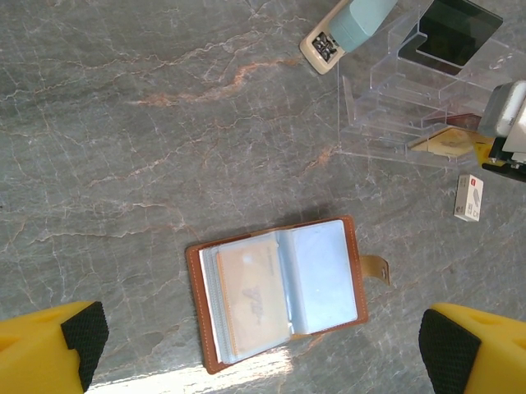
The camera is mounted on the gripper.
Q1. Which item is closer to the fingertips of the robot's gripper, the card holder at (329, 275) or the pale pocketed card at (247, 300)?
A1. the pale pocketed card

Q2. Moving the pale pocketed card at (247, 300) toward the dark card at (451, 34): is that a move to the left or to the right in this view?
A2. right

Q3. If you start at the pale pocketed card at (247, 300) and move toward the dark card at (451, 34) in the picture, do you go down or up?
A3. up

